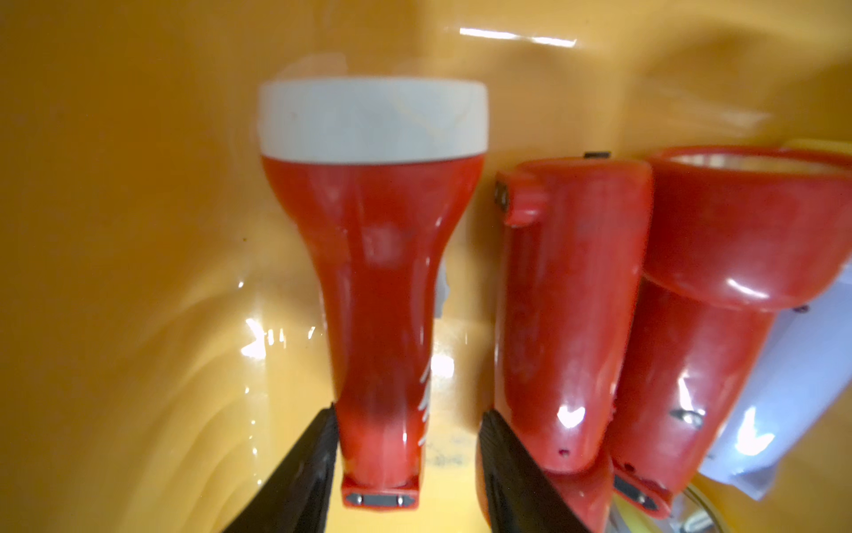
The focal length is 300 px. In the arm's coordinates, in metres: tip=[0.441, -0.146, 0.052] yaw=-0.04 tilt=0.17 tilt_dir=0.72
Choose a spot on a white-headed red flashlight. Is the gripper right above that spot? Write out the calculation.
White-headed red flashlight: at (377, 277)
Going straight down, the gripper lands at: (413, 428)
Offset right in the picture ~ -0.009 m
Offset up in the picture ~ 0.053 m
Picture right, in the arm's axes = (cos(yaw), sin(yaw)) = (cos(-0.04), sin(-0.04)) = (0.999, -0.040)
Picture up, in the arm's axes = (-sin(yaw), cos(yaw)) = (0.040, 0.999)
Move = offset right * picture right + offset up * picture up = -0.009 * (0.999, -0.040) + 0.053 * (0.040, 0.999) = (-0.007, 0.053) m
Goal = tip + move = (0.441, -0.146) + (-0.007, 0.053) = (0.434, -0.093) m
Length of the move = sqrt((-0.007)**2 + 0.053**2) = 0.053 m
Lined up (within 0.02 m)? 0.053 >= 0.02, so no
